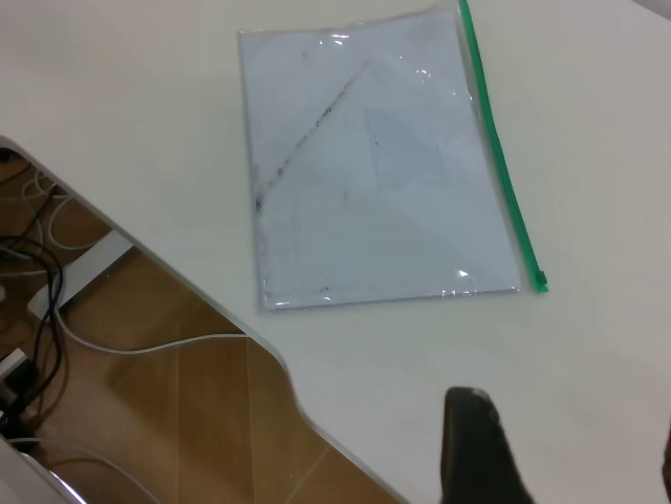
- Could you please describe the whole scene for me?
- A flat, clear pouch with a green zip edge lies on a pale tabletop, with something white or pale showing inside it and a dark diagonal smudge across it. Beyond the table's edge there is a brown wood-look floor with several black and white cables and some pale equipment. Part of a dark gripper is visible at the bottom of the view.
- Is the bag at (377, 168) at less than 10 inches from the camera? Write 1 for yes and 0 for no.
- 0
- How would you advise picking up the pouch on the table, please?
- Please pinch it gently by an edge and lift it slowly, as it is thin, flat and likely to bend.
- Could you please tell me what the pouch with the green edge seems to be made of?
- Clear, flexible plastic.
